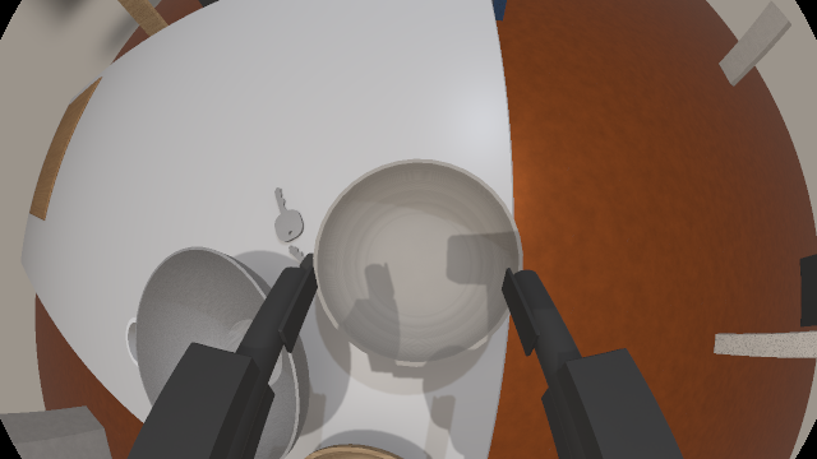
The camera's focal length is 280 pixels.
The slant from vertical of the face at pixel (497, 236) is 36 degrees.
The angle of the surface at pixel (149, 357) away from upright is 10 degrees.
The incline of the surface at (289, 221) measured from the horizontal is 0 degrees.
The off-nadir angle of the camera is 15 degrees.
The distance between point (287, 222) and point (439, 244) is 13 cm.
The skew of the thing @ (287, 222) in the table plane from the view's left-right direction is 64 degrees.
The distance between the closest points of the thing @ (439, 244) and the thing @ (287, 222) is 4 cm.
